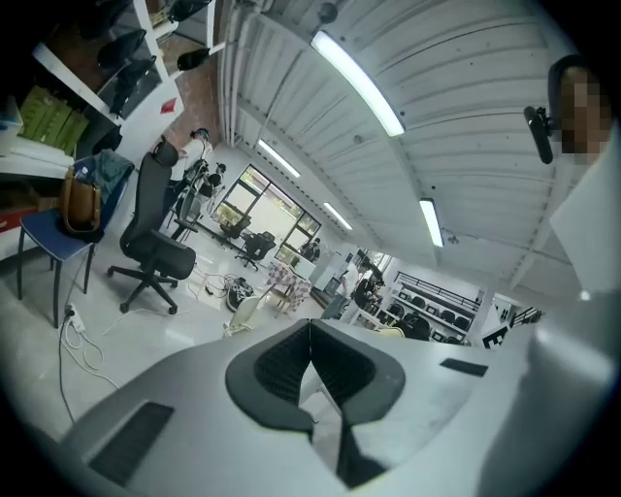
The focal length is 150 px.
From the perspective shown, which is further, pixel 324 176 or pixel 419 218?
pixel 324 176

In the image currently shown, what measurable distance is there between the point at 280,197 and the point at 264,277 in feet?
9.613

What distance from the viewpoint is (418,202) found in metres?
1.914

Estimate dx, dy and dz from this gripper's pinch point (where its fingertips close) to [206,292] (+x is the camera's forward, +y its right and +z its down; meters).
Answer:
(1.365, -1.223, 0.488)

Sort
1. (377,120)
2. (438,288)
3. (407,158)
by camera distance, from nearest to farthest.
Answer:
(377,120) → (407,158) → (438,288)

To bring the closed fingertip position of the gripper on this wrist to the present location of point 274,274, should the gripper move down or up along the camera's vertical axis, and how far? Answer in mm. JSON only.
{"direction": "down", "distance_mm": 361}

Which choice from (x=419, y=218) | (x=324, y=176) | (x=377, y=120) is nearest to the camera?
(x=377, y=120)

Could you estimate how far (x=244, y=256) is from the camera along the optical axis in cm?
376.7

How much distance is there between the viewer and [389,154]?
5.897ft

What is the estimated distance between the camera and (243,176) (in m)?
4.368

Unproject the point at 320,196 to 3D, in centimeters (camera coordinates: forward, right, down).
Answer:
(453.8, 37.1, -162.3)

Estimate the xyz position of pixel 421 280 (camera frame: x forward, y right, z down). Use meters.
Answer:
(6.809, 6.221, 1.837)

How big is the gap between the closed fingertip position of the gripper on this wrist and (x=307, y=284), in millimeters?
2098

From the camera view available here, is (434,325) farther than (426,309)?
No

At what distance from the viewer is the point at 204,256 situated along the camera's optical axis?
7.579 ft

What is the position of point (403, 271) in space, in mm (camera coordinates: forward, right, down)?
(6657, 4803, 1249)

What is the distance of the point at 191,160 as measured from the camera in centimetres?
136.0

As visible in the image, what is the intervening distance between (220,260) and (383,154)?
3488 millimetres

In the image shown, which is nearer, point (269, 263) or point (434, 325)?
point (434, 325)

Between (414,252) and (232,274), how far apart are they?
4.747 meters

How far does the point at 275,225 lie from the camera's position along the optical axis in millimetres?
5184

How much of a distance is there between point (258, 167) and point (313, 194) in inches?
81.67

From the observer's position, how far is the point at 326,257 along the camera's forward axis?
226.98 inches

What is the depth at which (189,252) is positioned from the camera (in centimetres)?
108.4

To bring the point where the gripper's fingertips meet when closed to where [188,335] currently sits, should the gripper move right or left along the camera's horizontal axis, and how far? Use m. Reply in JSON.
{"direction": "left", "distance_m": 0.924}

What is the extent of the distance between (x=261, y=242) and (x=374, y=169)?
2.838 metres

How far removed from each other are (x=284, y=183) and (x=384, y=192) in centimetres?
329.2
